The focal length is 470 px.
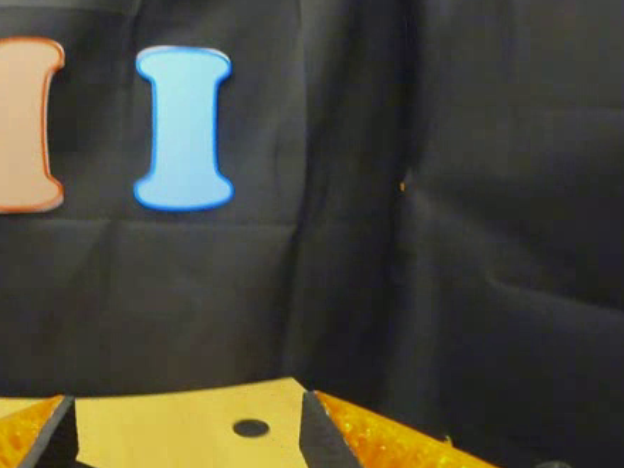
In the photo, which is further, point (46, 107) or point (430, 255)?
point (430, 255)

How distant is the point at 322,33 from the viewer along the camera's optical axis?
0.824m

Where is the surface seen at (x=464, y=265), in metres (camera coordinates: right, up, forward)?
(0.317, -0.071, 0.925)

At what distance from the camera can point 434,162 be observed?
97.3cm

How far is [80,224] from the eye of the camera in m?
0.631

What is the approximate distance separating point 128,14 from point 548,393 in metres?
1.048

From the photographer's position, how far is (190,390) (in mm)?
735

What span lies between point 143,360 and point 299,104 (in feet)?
1.863

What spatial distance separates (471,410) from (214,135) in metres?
0.800

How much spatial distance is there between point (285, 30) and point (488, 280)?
65.6 cm

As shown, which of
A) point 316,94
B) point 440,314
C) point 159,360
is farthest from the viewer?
point 440,314

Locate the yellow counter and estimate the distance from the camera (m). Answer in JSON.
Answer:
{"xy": [160, 441], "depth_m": 0.544}

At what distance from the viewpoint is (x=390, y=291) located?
105.4cm

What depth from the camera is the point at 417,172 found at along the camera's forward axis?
1.007m

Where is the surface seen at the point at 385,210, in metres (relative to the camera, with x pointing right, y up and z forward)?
(0.156, 0.056, 0.978)

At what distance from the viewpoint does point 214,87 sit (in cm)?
72.7

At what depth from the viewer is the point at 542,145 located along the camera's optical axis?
774mm

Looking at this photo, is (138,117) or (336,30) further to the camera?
(336,30)
